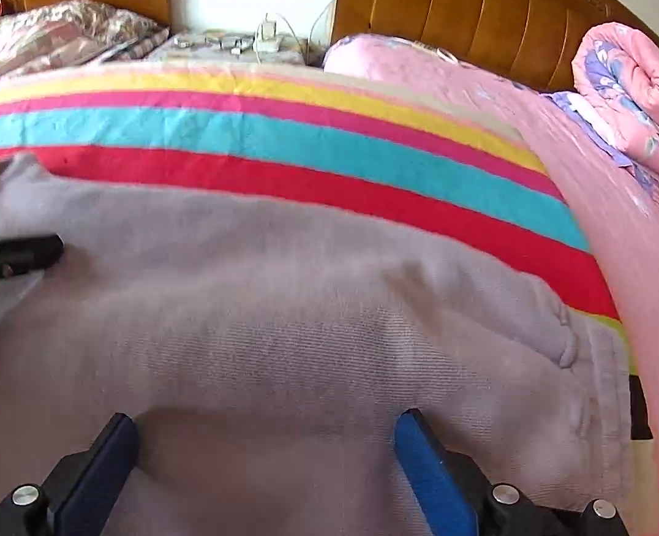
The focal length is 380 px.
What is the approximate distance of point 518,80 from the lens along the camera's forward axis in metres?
1.143

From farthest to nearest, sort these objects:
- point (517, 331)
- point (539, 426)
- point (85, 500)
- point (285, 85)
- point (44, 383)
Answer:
point (285, 85), point (517, 331), point (539, 426), point (44, 383), point (85, 500)

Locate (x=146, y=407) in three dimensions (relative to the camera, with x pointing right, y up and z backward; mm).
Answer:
(-59, -45, -106)

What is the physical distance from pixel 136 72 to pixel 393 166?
11.28 inches

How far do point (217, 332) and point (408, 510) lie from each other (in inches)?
3.54

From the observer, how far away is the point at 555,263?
0.239 m

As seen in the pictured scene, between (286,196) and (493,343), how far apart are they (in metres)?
0.137

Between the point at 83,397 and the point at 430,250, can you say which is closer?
the point at 83,397

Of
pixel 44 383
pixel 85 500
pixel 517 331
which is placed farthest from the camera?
pixel 517 331

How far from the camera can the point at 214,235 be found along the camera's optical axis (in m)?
0.164

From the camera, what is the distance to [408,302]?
145 mm

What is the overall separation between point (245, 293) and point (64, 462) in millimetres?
91

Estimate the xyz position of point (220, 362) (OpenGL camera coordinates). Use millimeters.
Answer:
(-36, -31, -120)

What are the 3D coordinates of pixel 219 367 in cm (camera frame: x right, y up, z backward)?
(-3.6, -3.3, -11.8)

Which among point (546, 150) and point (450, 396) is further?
point (546, 150)

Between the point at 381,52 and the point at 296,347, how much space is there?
0.983 m

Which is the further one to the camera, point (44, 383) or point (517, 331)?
point (517, 331)

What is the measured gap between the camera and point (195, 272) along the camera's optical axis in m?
0.153

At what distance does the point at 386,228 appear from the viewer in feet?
0.574

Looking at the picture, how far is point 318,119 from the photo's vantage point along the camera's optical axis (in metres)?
0.291

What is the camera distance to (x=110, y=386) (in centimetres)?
10.8

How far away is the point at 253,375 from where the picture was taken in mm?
118
